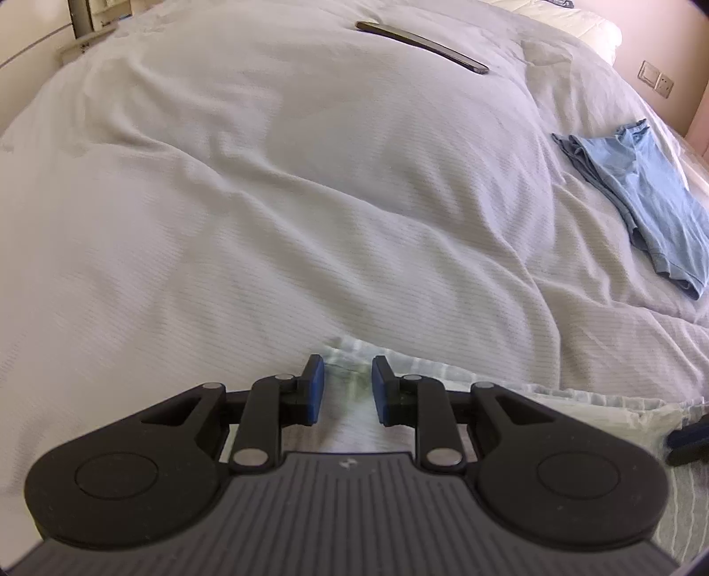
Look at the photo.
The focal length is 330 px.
- Depth reading at the point at 341,156?
- 212 mm
- What's the camera depth reading for the point at 332,150?
- 213 mm
- How far back is the point at 349,173 relative to the point at 337,315, as seen by the camera?
- 43 mm
- Compare the depth of the point at 216,371 and the point at 169,94; which is closer to the camera?
- the point at 216,371
- How far is the point at 169,94 away from the point at 614,160?
- 487 mm
